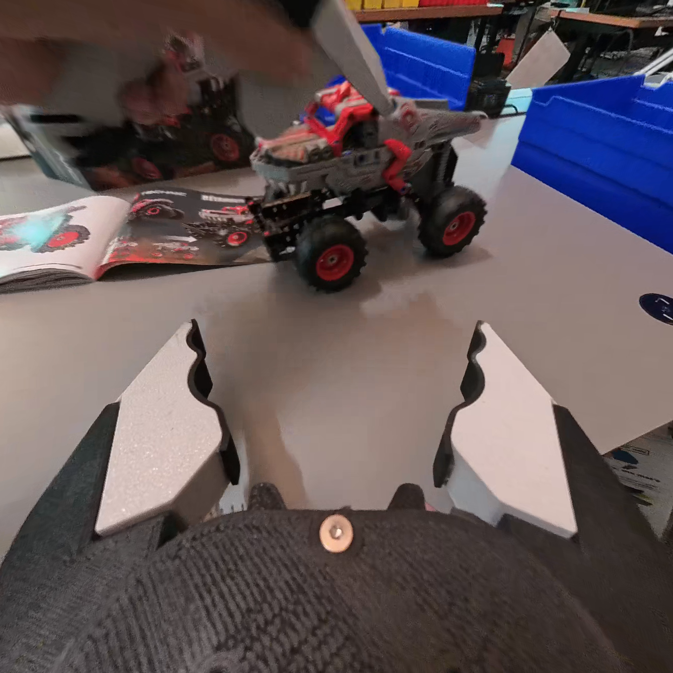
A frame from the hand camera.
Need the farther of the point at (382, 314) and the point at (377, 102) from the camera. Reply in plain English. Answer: From the camera's viewpoint, the farther of the point at (382, 314) and the point at (377, 102) is the point at (382, 314).
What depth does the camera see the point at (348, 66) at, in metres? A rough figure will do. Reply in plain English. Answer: Measured from the camera, the point at (348, 66) is 0.12 m away.
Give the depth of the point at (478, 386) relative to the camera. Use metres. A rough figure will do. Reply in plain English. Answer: The estimated depth of the point at (478, 386) from the camera is 0.09 m.
